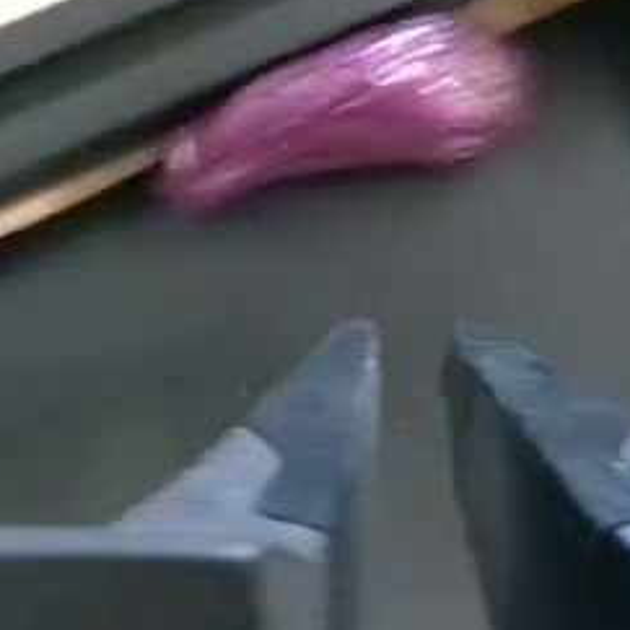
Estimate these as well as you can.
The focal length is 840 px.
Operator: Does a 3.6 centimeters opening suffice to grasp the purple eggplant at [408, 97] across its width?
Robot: yes
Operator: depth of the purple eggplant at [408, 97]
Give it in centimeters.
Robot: 12.0 centimeters
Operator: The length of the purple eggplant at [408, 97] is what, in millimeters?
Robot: 55 millimeters
